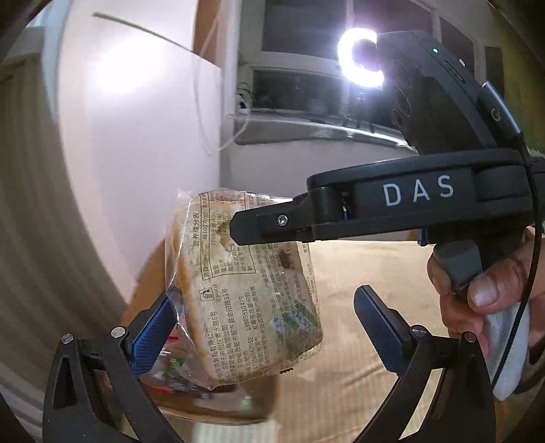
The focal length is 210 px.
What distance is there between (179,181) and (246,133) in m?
0.40

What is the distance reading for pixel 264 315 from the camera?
0.337 feet

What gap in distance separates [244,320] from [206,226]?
0.05m

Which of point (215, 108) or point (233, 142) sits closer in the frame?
point (215, 108)

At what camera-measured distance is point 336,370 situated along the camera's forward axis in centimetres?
20.0

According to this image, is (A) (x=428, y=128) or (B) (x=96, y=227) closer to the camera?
(A) (x=428, y=128)

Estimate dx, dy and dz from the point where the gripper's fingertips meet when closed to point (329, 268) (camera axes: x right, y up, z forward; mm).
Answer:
(107, -39, 223)

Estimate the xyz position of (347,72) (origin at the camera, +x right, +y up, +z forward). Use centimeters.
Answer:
(31.1, 60.9, 62.0)

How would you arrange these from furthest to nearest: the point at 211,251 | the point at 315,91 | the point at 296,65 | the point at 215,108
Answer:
the point at 315,91 > the point at 296,65 > the point at 215,108 > the point at 211,251

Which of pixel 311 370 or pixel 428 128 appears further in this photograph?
pixel 311 370

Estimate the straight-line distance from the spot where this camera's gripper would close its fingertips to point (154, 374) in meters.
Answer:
0.17

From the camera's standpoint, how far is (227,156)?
2.370 feet

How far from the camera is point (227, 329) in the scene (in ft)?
0.31

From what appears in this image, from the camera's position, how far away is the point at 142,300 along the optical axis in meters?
0.21

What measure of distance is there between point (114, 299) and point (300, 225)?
21.4cm

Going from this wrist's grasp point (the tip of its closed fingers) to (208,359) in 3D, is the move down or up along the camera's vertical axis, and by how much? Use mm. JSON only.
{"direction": "down", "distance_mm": 32}

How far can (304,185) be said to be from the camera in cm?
79.2

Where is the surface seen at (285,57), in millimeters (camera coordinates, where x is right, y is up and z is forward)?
(110, 1116, 1046)

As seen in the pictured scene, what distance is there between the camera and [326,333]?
247 mm

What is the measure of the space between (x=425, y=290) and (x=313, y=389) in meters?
0.28

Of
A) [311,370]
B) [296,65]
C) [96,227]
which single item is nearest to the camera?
[96,227]

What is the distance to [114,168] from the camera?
0.548ft

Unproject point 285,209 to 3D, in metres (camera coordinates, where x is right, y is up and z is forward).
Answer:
(0.007, 0.007, 0.083)

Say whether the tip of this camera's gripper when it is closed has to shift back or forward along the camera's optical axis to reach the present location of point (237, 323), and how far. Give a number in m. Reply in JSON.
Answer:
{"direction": "back", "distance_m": 0.034}

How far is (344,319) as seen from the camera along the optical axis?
0.26m

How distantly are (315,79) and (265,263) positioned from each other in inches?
58.99

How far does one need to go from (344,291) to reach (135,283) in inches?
11.85
